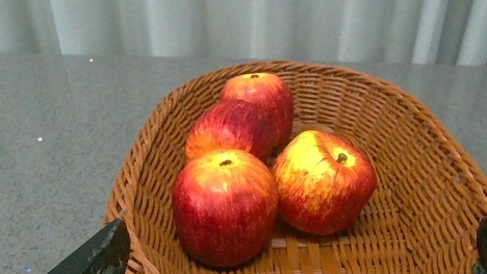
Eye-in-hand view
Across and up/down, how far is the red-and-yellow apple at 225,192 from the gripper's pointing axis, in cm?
2.8 cm to the left, 7.6 cm down

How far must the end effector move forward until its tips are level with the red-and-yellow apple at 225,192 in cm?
Approximately 11.3 cm

